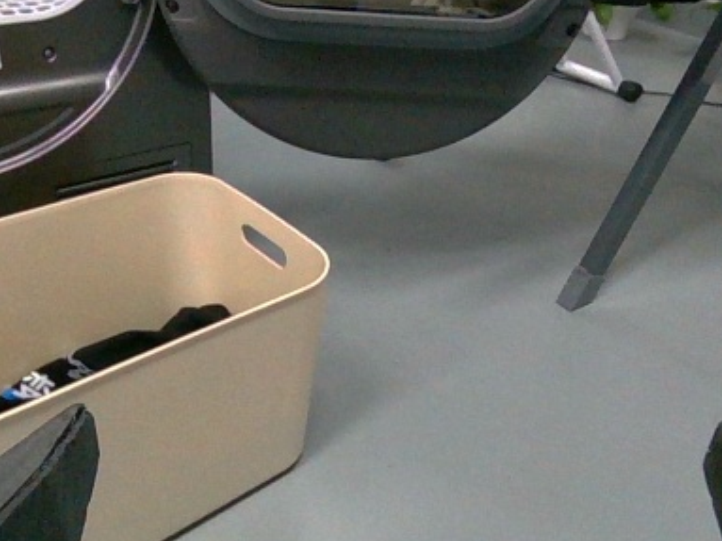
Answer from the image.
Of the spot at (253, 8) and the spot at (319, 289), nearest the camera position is the spot at (319, 289).
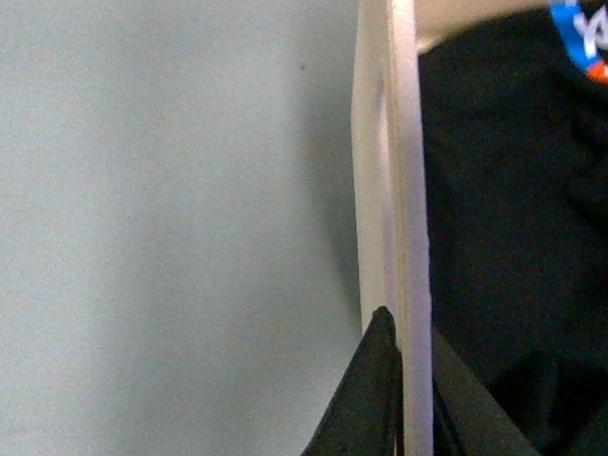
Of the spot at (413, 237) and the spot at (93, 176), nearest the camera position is the spot at (413, 237).
